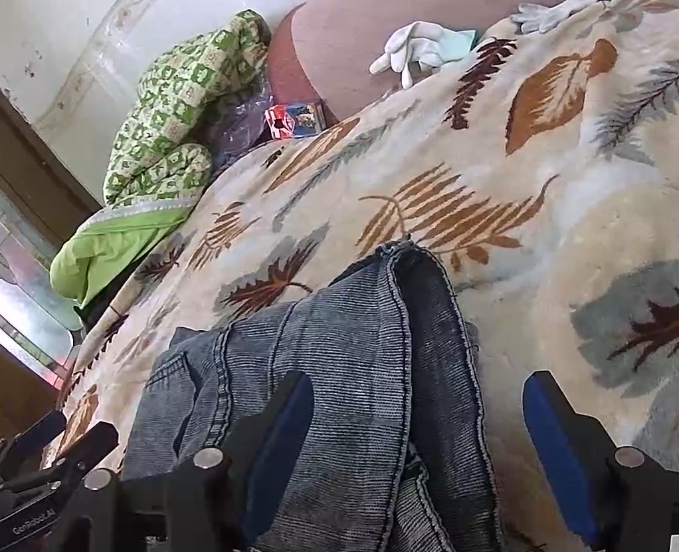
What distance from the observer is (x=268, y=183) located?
614 millimetres

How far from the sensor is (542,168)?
24.4cm

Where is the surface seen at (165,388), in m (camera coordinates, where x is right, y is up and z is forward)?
(-0.121, -0.075, 0.255)

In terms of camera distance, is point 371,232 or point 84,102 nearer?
point 371,232

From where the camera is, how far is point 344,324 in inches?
7.55

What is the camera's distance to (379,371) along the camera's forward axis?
0.560 ft

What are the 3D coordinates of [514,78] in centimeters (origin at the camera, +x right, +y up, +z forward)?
(17.0, 20.2, 35.2)

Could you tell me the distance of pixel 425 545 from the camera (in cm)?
11.1

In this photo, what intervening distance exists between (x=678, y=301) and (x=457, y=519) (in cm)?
12.2

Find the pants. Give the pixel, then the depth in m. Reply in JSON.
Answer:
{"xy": [354, 344], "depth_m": 0.183}

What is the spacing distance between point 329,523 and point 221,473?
0.080m

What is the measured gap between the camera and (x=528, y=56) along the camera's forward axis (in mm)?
362

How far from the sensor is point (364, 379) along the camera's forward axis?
172 mm

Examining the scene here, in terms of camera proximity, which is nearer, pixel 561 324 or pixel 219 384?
pixel 561 324

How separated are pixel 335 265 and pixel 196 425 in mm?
170

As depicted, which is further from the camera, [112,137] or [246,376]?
[112,137]

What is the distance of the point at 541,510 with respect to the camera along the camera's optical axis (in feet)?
0.388

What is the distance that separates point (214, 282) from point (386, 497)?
1.264ft
